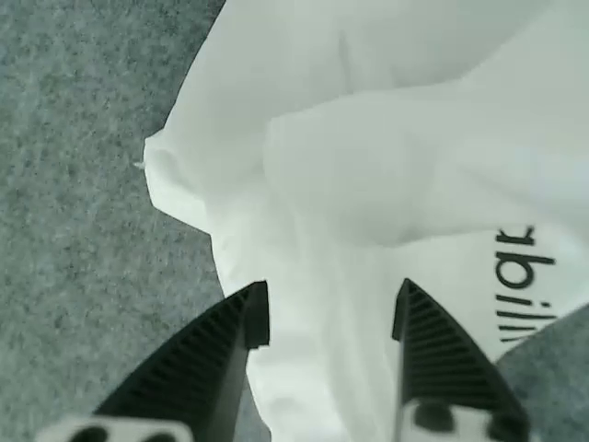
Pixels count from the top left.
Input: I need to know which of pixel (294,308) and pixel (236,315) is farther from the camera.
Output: It's pixel (294,308).
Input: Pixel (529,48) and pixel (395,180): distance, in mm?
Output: That's roughly 73 millimetres.
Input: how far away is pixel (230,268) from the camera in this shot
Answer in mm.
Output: It's 197 millimetres away.
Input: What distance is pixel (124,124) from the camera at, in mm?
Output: Roughly 194 millimetres.
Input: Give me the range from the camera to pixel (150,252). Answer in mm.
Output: Somewhere near 202 millimetres.
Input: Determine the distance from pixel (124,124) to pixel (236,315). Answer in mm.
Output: Estimated: 125 millimetres.
